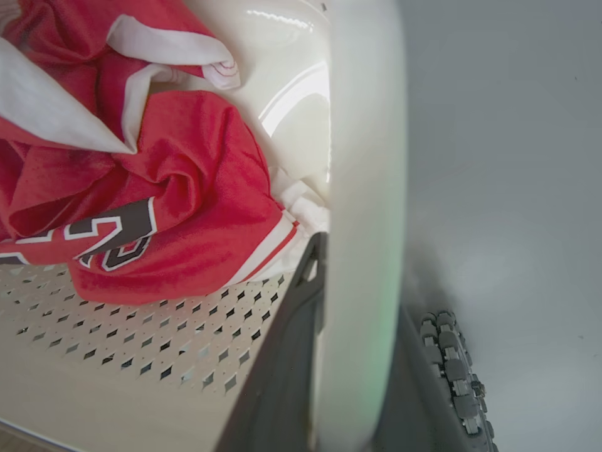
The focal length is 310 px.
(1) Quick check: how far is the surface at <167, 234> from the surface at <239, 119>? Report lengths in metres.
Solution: 0.083m
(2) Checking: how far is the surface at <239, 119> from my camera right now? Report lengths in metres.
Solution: 0.199m
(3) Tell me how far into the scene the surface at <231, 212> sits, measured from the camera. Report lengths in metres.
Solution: 0.194m
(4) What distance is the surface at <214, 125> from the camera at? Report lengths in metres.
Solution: 0.198m
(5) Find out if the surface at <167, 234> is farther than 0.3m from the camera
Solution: no
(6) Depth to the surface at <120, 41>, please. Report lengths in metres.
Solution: 0.180m
